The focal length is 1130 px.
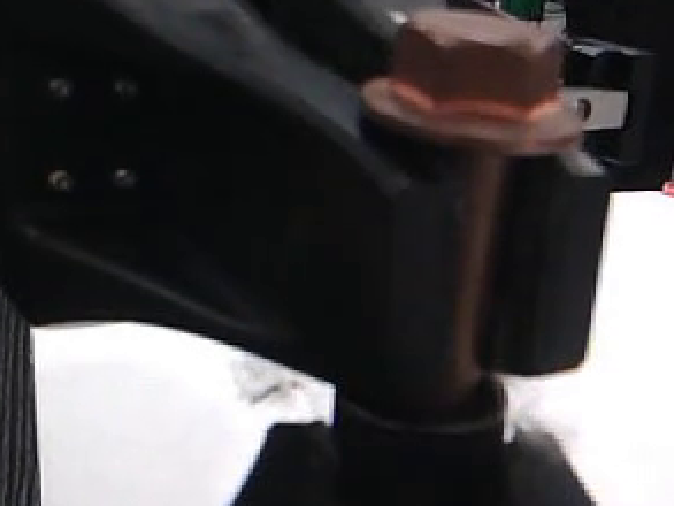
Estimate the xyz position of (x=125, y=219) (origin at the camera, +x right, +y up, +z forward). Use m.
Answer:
(-0.025, 0.004, 0.135)

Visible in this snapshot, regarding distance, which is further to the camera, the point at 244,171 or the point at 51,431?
the point at 51,431

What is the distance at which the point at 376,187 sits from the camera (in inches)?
3.38

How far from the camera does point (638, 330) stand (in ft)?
1.987

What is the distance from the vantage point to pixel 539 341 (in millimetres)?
97

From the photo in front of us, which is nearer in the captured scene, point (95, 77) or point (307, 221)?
point (307, 221)

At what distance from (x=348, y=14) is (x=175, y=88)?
0.069ft

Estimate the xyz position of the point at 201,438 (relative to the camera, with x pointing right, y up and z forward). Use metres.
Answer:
(-0.059, -0.081, 0.505)

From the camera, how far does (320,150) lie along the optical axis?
3.56 inches

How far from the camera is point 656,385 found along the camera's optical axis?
550mm

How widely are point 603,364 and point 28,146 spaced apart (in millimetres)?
470

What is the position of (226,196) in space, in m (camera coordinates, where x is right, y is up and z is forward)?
(-0.010, 0.005, 0.106)

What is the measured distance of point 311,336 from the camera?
0.095 m

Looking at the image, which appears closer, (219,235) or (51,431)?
(219,235)

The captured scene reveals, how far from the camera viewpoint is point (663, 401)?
0.534 m

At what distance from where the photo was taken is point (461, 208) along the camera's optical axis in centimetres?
8.9

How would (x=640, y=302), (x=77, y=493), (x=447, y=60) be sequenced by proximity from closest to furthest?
1. (x=447, y=60)
2. (x=77, y=493)
3. (x=640, y=302)

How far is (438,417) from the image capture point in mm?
99

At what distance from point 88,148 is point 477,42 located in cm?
6.5

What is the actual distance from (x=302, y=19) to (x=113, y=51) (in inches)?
0.99

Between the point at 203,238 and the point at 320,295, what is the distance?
0.023 m

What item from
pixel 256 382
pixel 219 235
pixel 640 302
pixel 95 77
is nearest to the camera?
pixel 219 235

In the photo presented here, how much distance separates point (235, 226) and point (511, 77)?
0.031m
